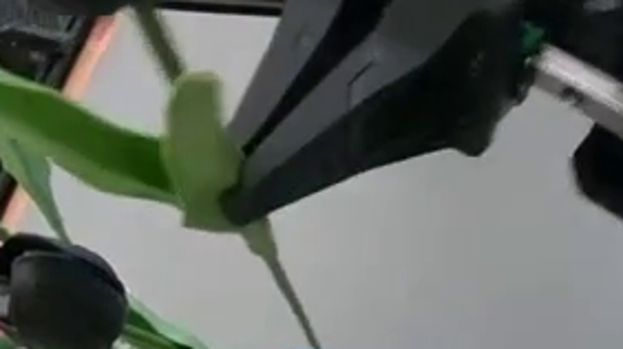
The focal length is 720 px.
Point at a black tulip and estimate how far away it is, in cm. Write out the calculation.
Pixel: (47, 290)
Edge pixels: (3, 245), (106, 348)
Span in pixels = √((106 - 3)² + (348 - 245)²) = 146 px
True span ≈ 3.9 cm
Depth = focal length × true span / span in pixels = 720 × 3.9 / 146 = 19.2 cm
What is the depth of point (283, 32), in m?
0.179
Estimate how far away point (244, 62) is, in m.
0.670
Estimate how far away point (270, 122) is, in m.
0.173
